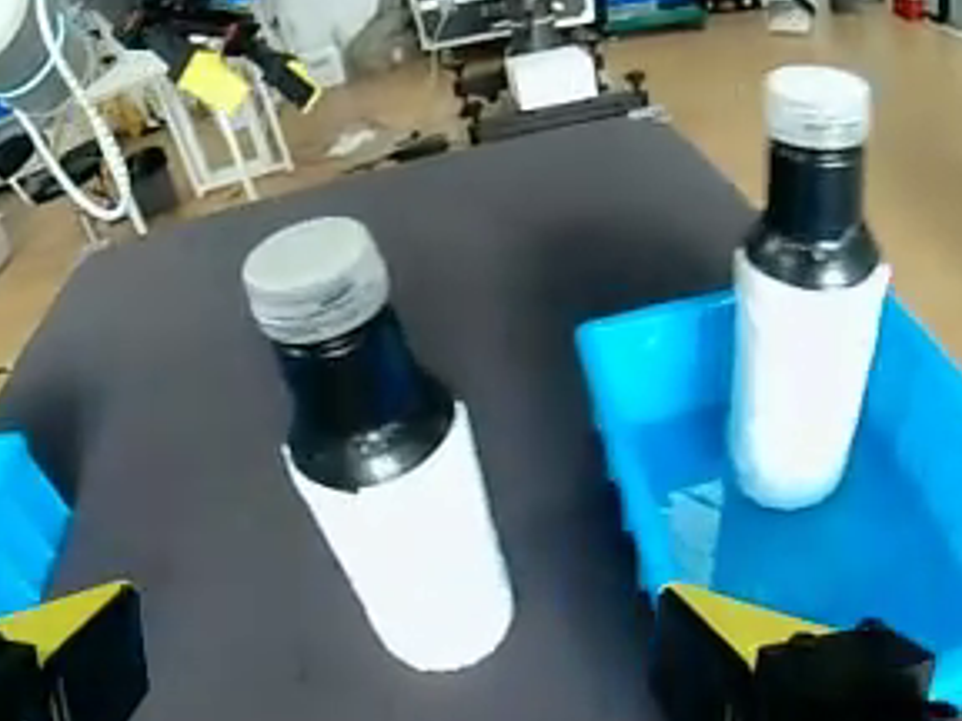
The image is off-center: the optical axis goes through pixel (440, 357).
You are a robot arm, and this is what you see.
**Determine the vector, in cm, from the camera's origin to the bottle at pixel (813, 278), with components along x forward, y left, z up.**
23.4, -14.2, 2.7

